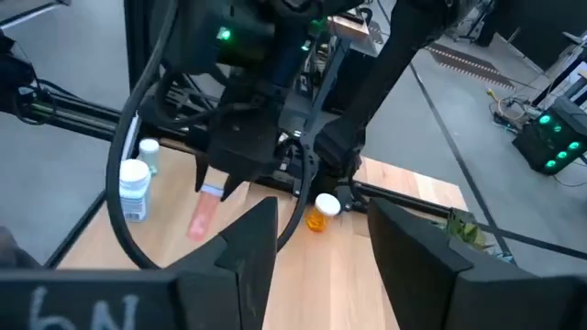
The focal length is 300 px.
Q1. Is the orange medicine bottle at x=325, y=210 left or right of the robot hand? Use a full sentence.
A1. To grasp the orange medicine bottle at x=325, y=210, the jaws have to slide right.

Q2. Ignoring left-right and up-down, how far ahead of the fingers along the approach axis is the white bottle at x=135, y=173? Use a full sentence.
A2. Looking down the gripper's axis, the fingertips are behind the white bottle at x=135, y=173 by 257mm.

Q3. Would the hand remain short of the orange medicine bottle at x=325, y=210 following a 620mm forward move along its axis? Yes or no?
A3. No

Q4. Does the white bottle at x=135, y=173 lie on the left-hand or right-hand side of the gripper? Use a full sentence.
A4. Measured against the claw, the white bottle at x=135, y=173 lies left.

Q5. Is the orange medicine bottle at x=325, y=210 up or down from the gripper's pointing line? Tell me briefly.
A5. Move the gripper down.

